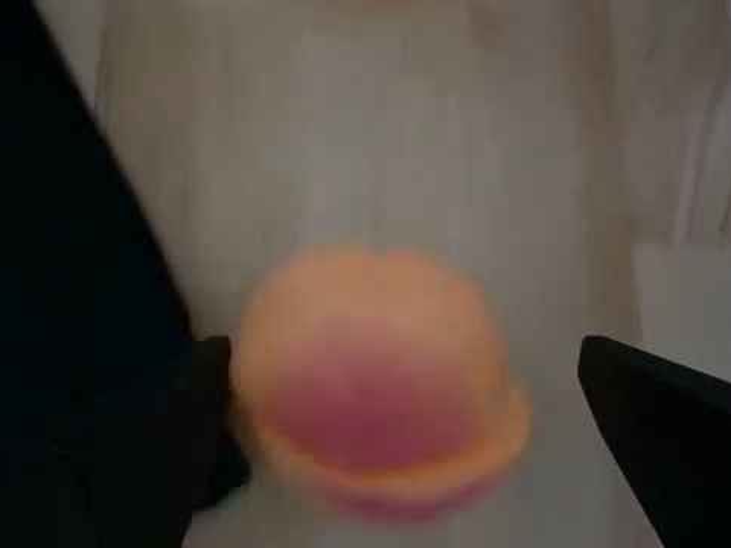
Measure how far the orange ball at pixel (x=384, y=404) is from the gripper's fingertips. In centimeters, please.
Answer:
2.0 centimeters.
